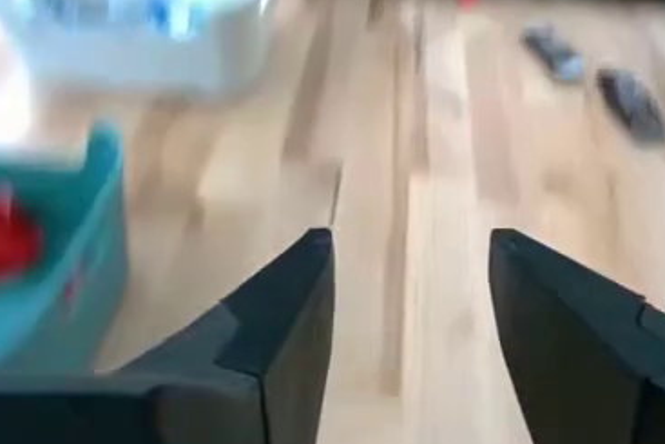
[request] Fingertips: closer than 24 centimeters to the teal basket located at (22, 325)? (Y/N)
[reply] Y
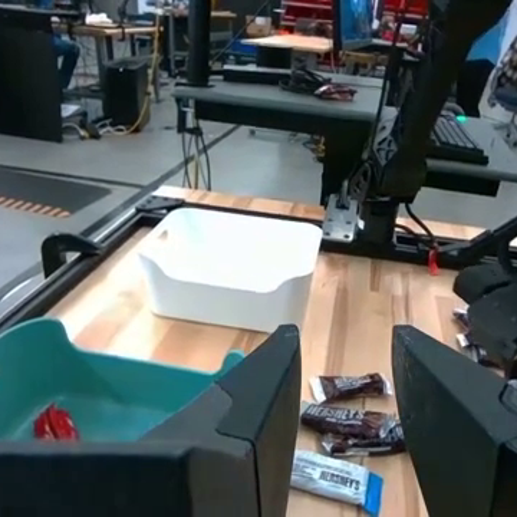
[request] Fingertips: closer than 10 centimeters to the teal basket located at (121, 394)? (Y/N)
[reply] N
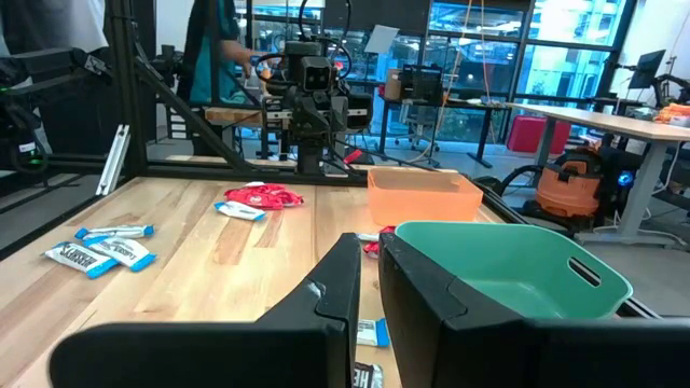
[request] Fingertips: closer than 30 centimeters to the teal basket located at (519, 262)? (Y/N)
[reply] N
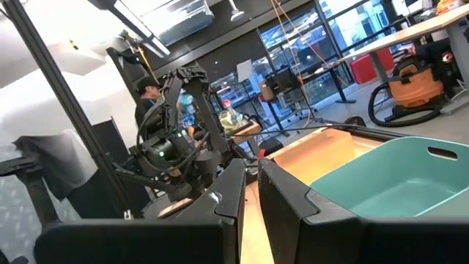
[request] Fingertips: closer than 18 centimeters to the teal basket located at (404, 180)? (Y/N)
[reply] N
